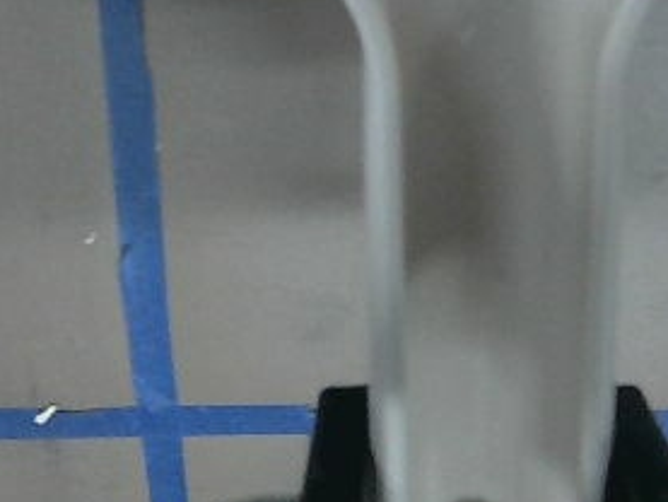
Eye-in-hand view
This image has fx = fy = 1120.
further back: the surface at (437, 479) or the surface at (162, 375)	the surface at (162, 375)
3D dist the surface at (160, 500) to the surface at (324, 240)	0.09 m
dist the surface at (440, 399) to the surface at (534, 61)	0.05 m
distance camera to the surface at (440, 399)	0.16 m
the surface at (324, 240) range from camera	0.25 m
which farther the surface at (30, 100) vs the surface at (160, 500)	the surface at (160, 500)
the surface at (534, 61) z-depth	0.16 m
